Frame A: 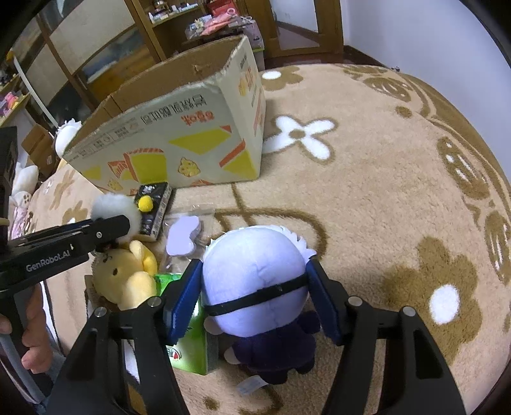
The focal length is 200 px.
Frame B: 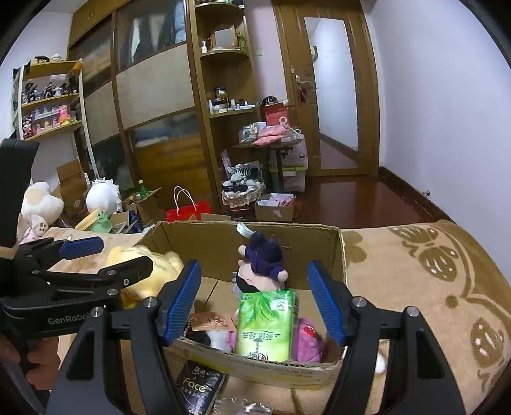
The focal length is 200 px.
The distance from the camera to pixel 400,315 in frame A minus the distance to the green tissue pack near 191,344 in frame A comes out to -2 in.
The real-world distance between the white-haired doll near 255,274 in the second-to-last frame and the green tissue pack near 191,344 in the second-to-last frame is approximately 3 in.
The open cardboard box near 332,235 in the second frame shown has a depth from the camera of 8 in.
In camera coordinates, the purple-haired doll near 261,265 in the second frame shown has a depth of 8 in.
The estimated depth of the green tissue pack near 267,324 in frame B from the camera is 6 in.
